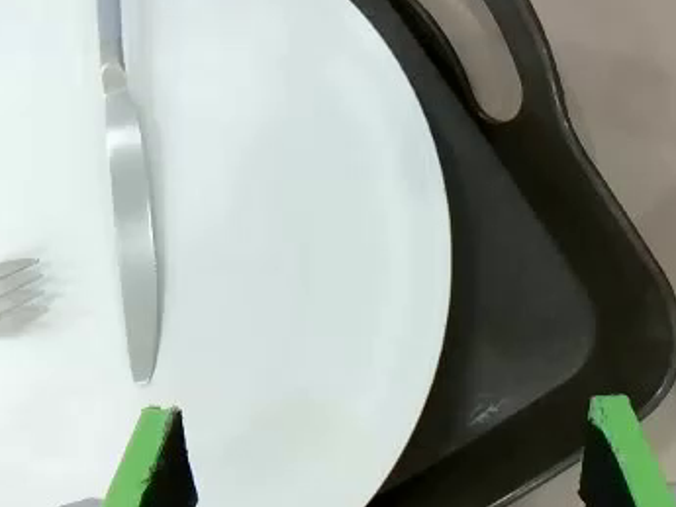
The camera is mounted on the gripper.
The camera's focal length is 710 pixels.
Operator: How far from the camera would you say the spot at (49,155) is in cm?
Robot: Its depth is about 25.2 cm.
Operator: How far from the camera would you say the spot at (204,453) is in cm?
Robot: Its depth is about 23.4 cm.
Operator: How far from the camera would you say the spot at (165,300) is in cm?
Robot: Its depth is about 24.3 cm.
